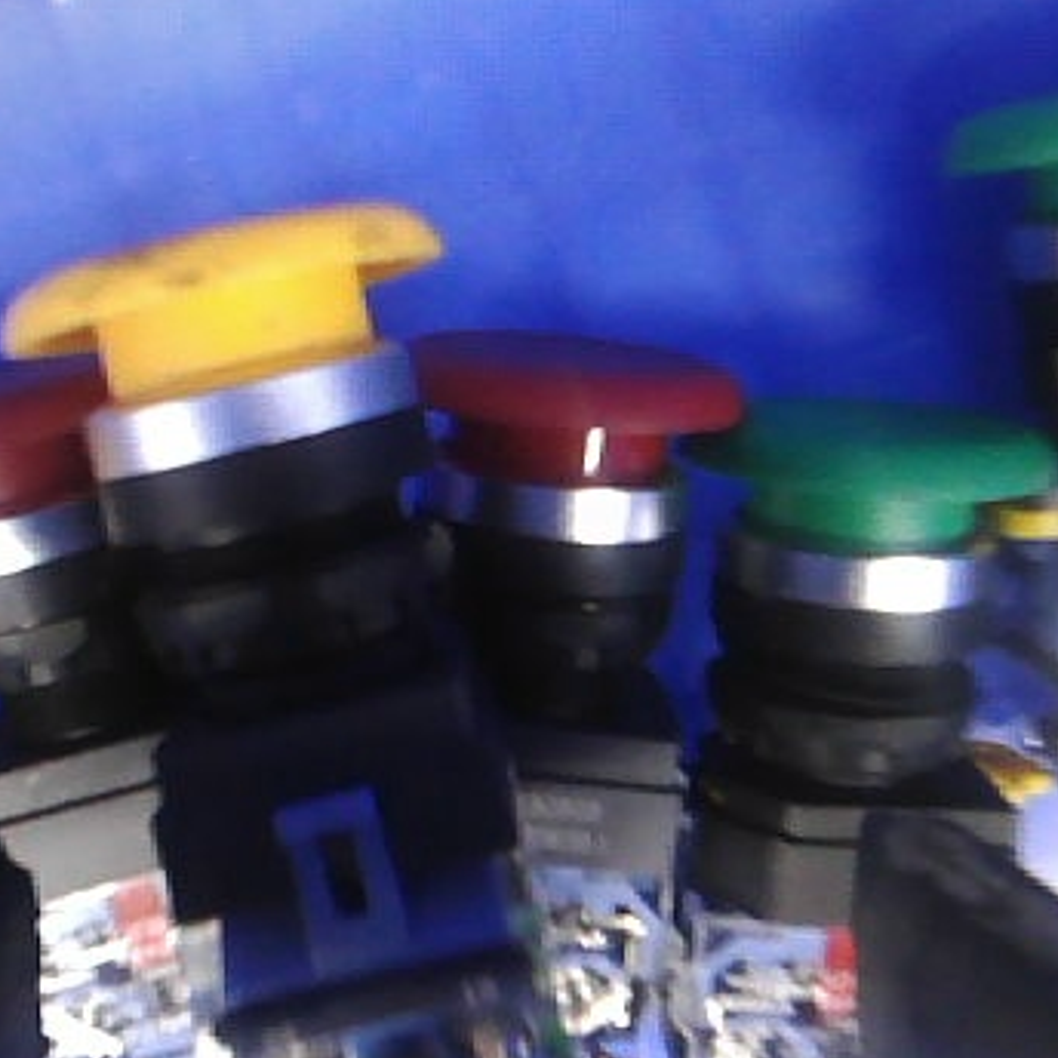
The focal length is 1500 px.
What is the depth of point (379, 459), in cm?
13.2
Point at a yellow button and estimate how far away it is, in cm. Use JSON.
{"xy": [232, 302], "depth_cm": 12.9}
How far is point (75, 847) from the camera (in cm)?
15.4
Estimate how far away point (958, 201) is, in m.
0.177
